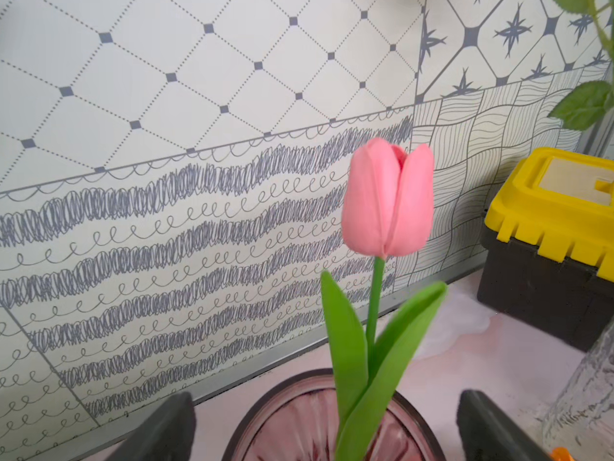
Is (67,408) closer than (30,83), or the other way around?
(30,83)

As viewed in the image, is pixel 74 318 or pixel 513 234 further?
pixel 513 234

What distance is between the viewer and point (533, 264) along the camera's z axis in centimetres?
36.8

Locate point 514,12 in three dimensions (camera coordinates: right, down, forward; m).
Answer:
(0.237, -0.232, 0.356)

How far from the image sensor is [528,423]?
34.0 centimetres

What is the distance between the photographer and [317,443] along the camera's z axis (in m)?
0.176

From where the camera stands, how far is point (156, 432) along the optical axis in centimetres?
8.0

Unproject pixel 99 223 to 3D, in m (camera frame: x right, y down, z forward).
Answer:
(-0.172, -0.006, 0.285)

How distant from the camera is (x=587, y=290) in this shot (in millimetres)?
350

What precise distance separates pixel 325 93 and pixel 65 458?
17.61 inches

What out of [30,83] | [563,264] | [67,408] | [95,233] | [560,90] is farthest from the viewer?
[560,90]

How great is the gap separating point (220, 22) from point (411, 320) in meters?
0.241

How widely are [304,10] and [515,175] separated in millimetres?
324

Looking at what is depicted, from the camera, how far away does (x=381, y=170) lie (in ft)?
0.371

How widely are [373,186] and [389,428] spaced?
116mm

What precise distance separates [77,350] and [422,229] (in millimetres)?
359

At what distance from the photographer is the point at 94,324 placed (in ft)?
1.080

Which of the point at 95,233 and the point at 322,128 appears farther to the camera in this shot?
the point at 322,128

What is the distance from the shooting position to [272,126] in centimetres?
30.4

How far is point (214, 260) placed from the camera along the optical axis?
1.146ft

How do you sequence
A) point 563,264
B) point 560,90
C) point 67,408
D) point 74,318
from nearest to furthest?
1. point 74,318
2. point 563,264
3. point 67,408
4. point 560,90

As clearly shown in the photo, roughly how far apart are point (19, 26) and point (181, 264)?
200 millimetres

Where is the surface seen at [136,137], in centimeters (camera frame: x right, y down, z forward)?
(-13.2, -6.8, 26.5)
